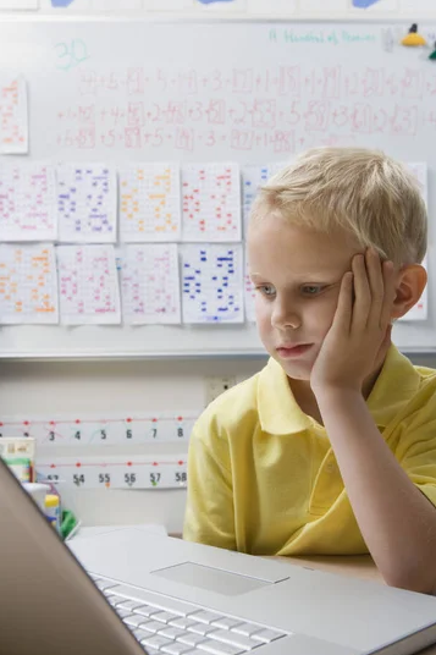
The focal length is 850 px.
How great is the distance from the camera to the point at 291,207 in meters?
0.98

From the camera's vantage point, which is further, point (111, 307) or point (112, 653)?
point (111, 307)

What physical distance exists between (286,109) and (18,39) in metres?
0.76

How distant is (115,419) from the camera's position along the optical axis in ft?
7.73

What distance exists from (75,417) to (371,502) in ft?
5.36

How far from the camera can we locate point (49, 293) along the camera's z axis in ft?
7.64

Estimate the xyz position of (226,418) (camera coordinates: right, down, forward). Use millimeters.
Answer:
(10, 108, 1017)

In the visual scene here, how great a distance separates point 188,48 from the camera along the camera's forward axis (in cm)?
235

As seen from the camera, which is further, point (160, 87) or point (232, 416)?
point (160, 87)

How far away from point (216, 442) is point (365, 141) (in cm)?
159

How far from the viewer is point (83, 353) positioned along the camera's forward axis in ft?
7.62

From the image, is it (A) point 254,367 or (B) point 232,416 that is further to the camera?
(A) point 254,367

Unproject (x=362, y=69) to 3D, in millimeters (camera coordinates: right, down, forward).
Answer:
(404, -724, 2390)

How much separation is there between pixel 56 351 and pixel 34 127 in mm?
615

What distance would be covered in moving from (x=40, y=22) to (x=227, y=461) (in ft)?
5.59

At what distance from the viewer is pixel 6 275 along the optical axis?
233cm

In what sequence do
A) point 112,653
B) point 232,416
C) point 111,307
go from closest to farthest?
1. point 112,653
2. point 232,416
3. point 111,307

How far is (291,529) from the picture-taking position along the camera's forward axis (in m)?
0.99

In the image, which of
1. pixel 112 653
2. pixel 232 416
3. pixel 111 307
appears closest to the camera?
pixel 112 653

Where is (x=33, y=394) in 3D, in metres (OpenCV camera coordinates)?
(-0.50, 0.18, 2.34)

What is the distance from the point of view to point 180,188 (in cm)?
236

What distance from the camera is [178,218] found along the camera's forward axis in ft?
7.72

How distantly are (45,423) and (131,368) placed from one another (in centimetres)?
28
